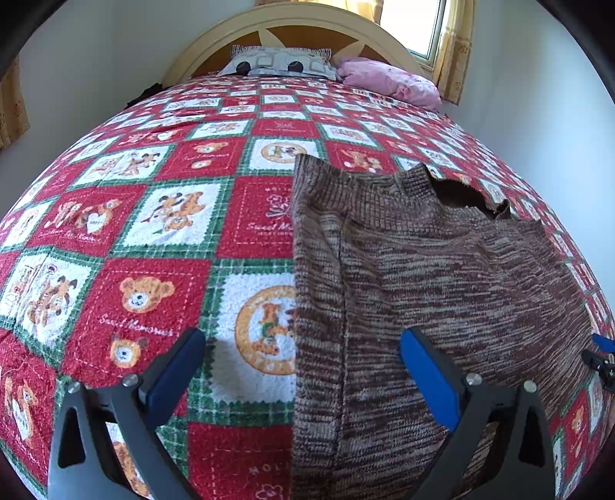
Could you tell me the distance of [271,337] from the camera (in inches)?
4.67

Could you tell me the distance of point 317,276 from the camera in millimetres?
127

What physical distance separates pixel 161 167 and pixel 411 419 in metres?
0.309

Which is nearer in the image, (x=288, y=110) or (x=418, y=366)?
(x=418, y=366)

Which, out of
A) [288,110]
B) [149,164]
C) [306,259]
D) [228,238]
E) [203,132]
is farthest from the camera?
[288,110]

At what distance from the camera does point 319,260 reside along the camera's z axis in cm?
13.5

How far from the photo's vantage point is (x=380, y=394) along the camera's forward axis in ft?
0.312

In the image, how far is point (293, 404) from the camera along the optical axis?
9.7 centimetres

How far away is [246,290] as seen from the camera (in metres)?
0.135

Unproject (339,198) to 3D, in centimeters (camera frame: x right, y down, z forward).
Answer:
(3.0, -4.8, 17.8)

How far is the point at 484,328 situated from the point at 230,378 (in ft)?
0.517

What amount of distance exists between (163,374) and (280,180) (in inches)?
7.32

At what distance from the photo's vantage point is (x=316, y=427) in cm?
8.3

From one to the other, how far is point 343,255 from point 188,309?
0.098m

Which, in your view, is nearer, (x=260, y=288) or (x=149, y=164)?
(x=260, y=288)

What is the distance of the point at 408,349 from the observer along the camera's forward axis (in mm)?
99

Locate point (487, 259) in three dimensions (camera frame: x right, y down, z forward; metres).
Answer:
(0.157, -0.001, 0.153)

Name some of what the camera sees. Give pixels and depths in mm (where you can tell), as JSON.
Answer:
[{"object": "brown marled knit garment", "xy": [442, 291], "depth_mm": 130}, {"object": "grey patterned pillow", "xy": [277, 62], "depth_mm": 867}, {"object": "pink pillow", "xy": [389, 82], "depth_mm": 762}, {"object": "wooden headboard", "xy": [291, 24]}, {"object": "curtained window", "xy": [454, 41]}]
